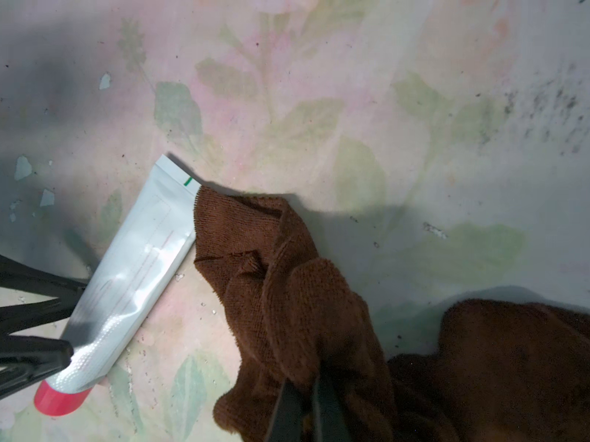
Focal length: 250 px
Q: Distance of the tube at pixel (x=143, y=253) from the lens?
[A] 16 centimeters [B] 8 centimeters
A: A
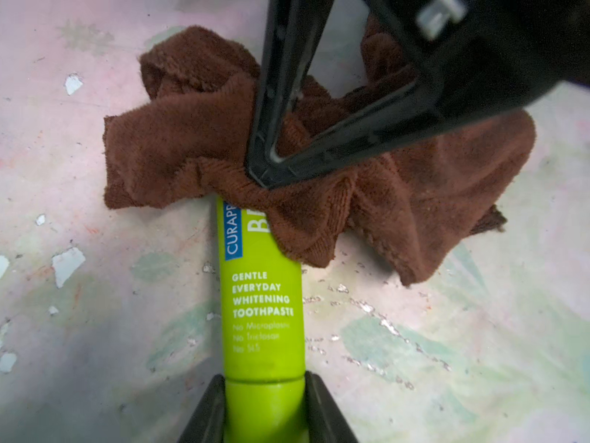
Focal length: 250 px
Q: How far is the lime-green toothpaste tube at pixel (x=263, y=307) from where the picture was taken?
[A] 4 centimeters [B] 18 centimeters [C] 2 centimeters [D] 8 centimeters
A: D
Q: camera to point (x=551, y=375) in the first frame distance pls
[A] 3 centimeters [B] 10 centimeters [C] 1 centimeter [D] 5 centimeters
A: B
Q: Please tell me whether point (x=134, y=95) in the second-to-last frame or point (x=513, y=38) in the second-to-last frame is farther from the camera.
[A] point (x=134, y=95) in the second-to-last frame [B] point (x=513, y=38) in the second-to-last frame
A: A
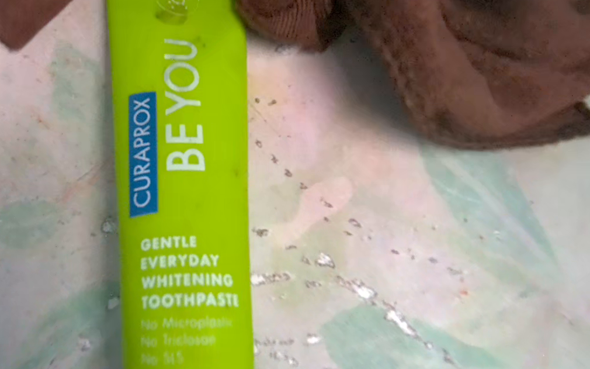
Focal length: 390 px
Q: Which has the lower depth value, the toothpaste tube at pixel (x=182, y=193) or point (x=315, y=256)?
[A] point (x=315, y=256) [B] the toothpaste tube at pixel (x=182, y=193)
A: B
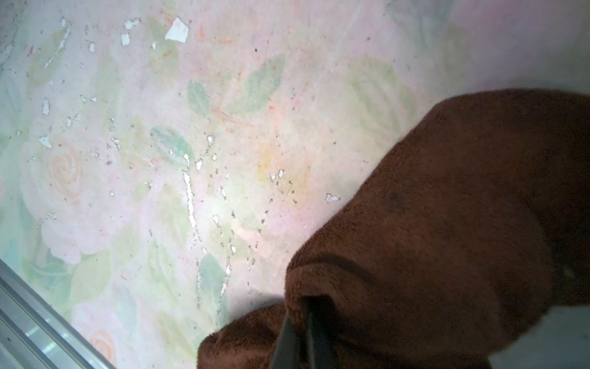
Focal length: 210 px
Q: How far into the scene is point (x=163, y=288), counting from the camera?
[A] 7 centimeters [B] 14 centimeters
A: B
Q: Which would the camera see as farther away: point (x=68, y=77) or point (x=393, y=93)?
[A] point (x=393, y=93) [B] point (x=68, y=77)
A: B
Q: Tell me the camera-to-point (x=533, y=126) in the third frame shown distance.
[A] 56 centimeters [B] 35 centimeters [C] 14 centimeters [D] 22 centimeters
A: C
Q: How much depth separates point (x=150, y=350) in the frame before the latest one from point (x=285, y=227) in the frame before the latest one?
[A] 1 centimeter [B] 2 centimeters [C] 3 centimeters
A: C
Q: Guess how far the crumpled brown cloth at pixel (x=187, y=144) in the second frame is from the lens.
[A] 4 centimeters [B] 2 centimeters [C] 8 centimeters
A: C
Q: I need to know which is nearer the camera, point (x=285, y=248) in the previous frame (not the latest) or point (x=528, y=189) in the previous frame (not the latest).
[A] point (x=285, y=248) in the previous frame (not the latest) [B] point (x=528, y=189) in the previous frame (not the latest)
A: A
